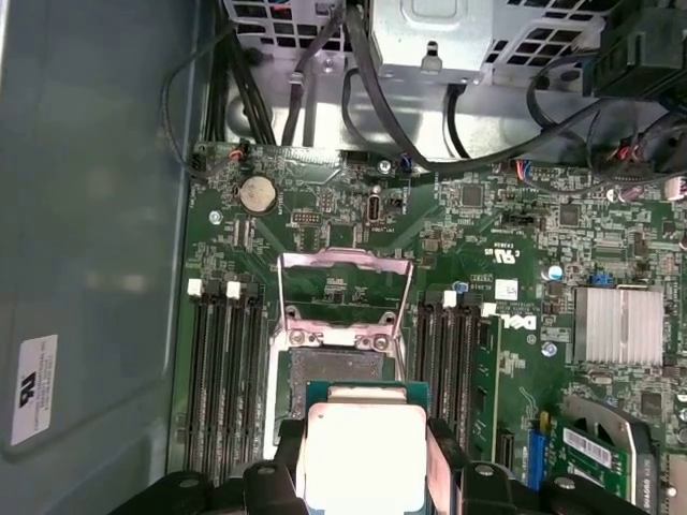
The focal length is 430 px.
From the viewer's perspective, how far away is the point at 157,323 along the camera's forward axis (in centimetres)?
21.6

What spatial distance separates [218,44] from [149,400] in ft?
0.681

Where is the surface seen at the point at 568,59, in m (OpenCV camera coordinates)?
(0.129, -0.115, 0.239)

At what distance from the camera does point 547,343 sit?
0.790ft

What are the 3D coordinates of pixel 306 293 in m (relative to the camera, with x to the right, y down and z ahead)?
(-0.020, 0.018, 0.241)

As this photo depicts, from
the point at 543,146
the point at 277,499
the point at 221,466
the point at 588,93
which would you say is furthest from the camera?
the point at 543,146

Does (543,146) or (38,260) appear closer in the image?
(38,260)

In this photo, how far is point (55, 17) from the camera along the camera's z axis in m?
0.124

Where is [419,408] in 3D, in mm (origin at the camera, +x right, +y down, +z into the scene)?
(28, 52, 150)

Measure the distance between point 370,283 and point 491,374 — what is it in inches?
3.11

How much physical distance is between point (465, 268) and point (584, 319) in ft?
0.230

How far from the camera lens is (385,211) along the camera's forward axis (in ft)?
0.803

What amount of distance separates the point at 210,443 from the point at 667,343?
0.872ft

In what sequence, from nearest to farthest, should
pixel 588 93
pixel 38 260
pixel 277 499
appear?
pixel 277 499, pixel 38 260, pixel 588 93

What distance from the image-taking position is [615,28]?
194 millimetres

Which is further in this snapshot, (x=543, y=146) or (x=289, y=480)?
(x=543, y=146)

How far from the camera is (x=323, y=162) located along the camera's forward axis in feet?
0.807

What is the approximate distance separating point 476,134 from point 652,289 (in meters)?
0.137

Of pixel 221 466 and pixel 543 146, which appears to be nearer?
pixel 221 466

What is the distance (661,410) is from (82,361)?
11.63 inches

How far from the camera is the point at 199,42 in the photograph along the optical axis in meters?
0.242

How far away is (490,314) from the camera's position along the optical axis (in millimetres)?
223

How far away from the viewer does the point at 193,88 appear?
244mm
